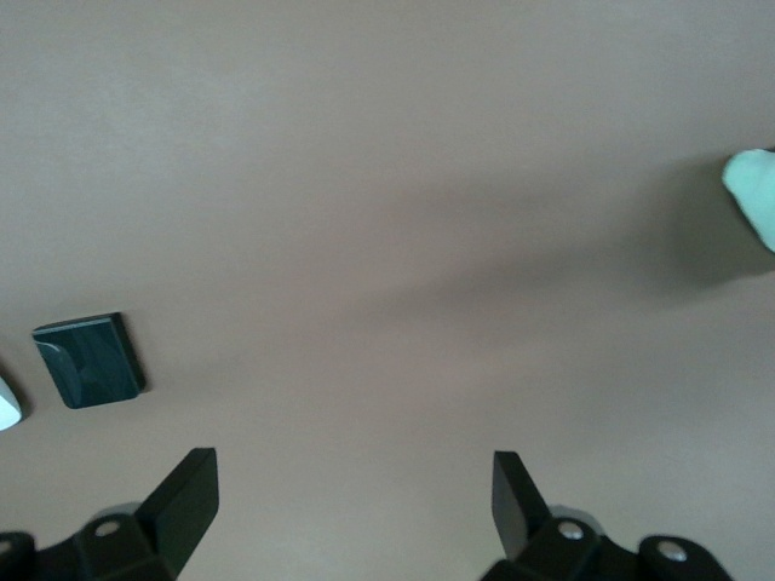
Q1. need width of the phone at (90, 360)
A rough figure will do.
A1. 8 cm.

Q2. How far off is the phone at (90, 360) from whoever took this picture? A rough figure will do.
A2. 43 cm.

